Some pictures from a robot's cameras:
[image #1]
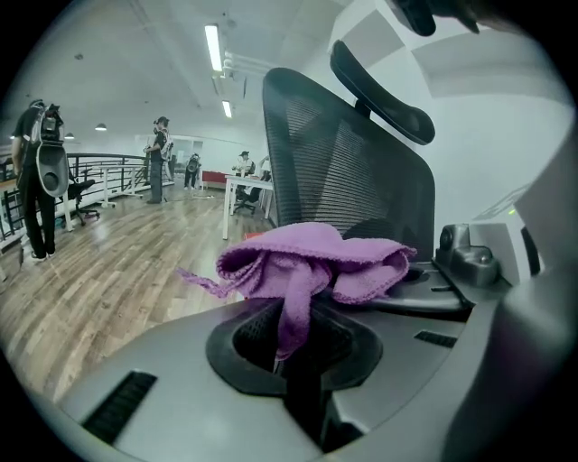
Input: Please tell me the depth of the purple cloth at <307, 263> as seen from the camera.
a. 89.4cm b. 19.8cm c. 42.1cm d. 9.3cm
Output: d
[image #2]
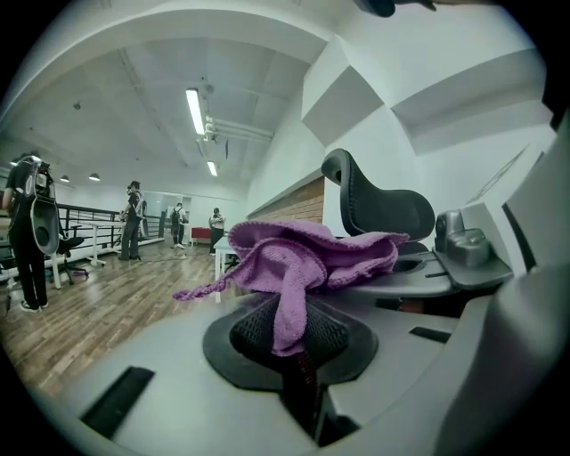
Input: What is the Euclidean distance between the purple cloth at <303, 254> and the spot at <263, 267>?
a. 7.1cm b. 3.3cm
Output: b
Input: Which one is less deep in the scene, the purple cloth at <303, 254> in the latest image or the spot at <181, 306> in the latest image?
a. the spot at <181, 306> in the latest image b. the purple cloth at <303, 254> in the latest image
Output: b
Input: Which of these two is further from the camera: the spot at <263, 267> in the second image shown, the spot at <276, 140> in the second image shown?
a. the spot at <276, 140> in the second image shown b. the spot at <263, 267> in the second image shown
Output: a
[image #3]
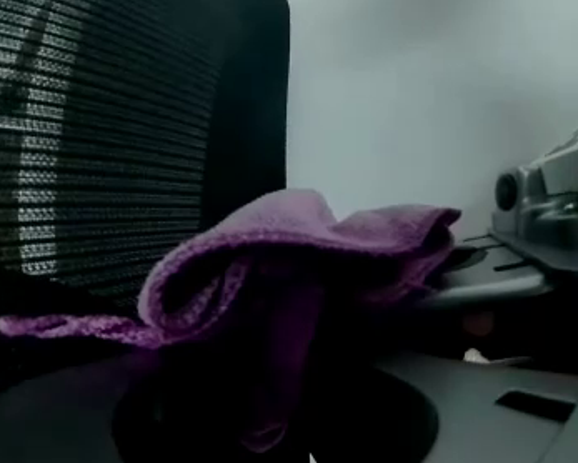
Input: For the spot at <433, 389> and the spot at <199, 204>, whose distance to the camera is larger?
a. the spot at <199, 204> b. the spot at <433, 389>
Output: a
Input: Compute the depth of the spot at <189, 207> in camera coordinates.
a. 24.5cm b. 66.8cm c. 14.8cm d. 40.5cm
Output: c
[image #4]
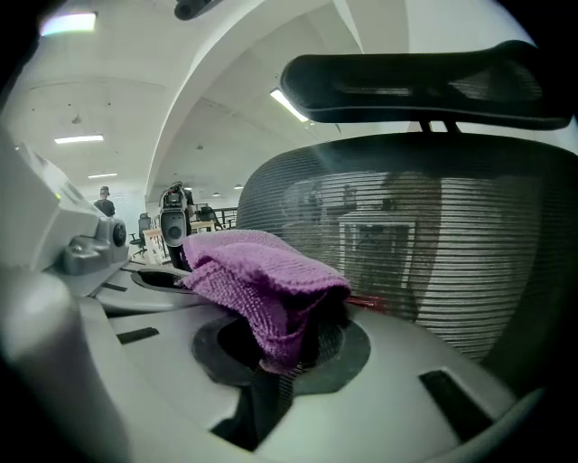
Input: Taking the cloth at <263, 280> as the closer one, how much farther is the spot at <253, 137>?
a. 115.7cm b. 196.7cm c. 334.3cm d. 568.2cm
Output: c
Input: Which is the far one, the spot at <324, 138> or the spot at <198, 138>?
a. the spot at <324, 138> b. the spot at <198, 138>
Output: a
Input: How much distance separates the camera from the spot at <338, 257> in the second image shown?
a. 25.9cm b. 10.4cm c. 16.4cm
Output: b
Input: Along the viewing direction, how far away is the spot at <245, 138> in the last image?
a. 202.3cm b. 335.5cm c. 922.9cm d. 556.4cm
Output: b
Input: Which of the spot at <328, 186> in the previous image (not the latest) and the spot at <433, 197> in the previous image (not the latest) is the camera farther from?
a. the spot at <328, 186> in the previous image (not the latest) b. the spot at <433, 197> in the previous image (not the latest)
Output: a
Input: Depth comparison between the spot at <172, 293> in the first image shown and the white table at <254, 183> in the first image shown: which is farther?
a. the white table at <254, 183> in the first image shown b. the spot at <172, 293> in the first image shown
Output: a
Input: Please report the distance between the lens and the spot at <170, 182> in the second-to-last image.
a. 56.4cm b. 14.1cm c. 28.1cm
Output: b
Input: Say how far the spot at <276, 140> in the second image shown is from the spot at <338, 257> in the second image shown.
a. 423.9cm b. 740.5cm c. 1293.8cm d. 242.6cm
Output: d
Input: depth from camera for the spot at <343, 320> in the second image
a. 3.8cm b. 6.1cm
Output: b
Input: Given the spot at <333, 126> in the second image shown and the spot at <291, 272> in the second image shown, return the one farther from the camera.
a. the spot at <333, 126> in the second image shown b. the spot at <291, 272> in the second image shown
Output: a
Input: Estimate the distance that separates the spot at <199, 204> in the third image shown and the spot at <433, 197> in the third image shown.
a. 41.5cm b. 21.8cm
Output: b
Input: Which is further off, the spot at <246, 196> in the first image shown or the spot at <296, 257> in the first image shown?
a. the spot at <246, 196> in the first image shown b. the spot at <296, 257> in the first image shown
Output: a
